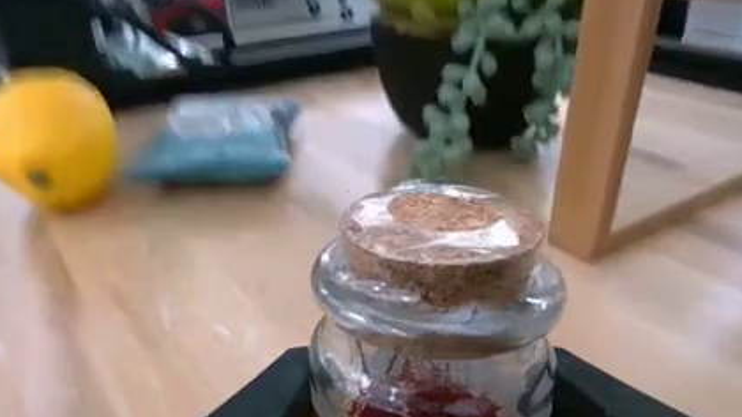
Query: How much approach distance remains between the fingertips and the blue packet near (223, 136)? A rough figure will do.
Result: I'd say 16 cm.
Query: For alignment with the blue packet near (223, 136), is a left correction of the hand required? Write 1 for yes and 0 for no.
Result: 1
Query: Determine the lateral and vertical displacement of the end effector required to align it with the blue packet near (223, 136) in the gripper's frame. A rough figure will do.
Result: Go 8 cm left and 3 cm up.
